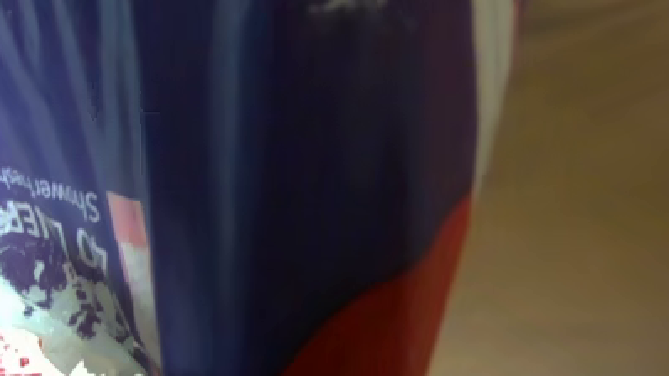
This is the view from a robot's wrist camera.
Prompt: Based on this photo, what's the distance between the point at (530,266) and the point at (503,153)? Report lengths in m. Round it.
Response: approximately 0.07 m

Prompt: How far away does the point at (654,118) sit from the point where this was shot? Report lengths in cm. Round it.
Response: approximately 32 cm

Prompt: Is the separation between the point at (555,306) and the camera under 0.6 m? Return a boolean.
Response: true

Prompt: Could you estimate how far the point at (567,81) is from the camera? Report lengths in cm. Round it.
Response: approximately 33 cm

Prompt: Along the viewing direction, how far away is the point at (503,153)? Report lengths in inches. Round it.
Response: approximately 13 in

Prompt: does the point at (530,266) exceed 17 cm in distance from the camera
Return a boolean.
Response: true

